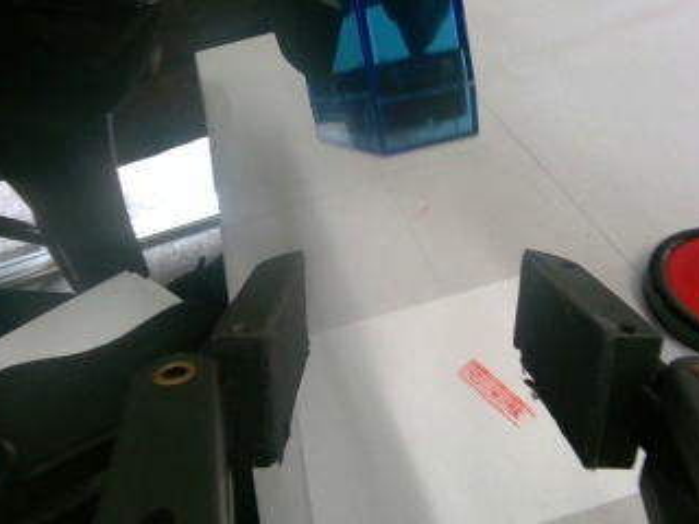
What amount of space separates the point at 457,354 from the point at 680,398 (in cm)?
15.7

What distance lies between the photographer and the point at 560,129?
0.992 ft

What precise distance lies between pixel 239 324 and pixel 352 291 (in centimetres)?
17.3

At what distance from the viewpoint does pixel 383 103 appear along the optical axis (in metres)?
0.099

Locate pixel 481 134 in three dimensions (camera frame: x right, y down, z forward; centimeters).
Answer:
(8.9, -8.5, 31.3)

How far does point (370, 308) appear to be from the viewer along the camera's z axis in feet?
0.788

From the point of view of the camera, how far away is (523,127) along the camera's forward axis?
31.0cm

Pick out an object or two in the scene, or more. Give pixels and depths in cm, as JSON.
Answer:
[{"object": "white paper sheet", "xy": [400, 435], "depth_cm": 19.7}]

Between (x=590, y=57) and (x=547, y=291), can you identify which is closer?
(x=547, y=291)

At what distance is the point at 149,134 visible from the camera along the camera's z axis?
49.88 inches

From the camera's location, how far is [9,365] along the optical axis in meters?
0.255

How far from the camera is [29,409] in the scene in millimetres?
228

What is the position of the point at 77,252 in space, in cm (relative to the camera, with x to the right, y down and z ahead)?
(-24.6, -0.9, 44.1)

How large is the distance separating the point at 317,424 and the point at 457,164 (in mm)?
180

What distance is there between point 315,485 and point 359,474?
18 millimetres

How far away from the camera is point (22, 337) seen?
27.3cm

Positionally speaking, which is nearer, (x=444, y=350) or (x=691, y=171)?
(x=444, y=350)
